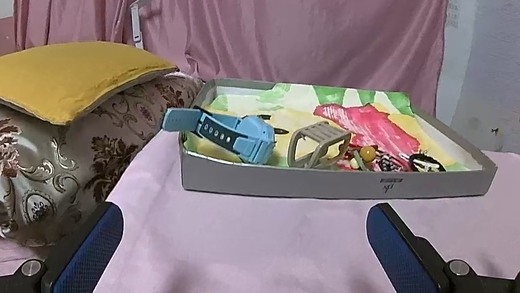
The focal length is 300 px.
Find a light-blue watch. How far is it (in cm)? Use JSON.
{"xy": [248, 136], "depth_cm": 25.3}
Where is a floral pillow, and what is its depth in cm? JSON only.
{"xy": [22, 173], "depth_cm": 37.1}
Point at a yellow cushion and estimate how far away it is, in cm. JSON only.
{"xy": [57, 83], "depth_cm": 44.8}
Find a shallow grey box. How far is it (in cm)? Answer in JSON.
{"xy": [203, 173], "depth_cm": 23.1}
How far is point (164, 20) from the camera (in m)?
1.373
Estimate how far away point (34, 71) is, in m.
0.459
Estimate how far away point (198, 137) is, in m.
0.265
